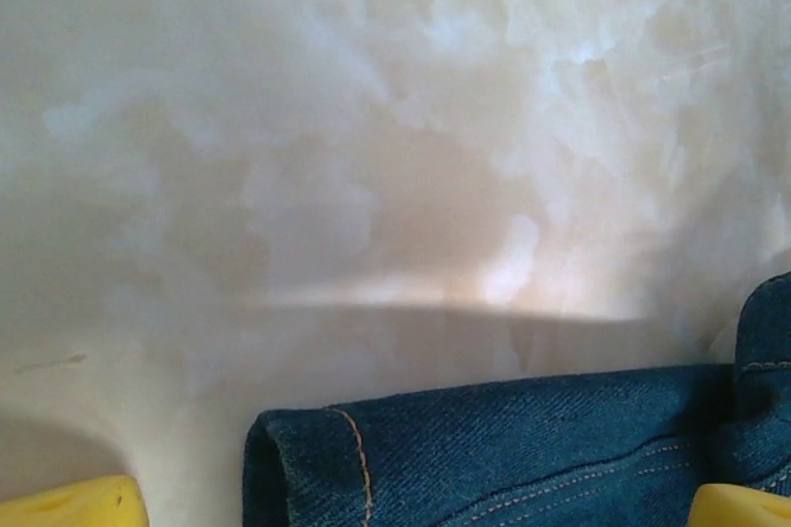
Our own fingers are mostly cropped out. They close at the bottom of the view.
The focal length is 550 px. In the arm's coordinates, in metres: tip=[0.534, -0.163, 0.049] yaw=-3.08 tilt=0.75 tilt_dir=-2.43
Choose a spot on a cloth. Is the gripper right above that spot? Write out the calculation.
Cloth: at (518, 506)
Spot straight below the gripper: (396, 498)
Error right in the picture ≈ 0.035 m
Error up in the picture ≈ -0.010 m
Picture right, in the arm's axes = (cos(yaw), sin(yaw)) = (cos(-3.08), sin(-3.08)) = (-0.998, -0.062)
Picture up, in the arm's axes = (-sin(yaw), cos(yaw)) = (0.062, -0.998)
Move = error right * picture right + error up * picture up = 0.035 * (-0.998, -0.062) + (-0.010) * (0.062, -0.998) = (-0.036, 0.008) m
Target = tip + move = (0.534, -0.163) + (-0.036, 0.008) = (0.498, -0.155) m
Length of the move = sqrt((-0.036)^2 + 0.008^2) = 0.037 m
Lined up (within 0.02 m)? 0.037 >= 0.02, so no
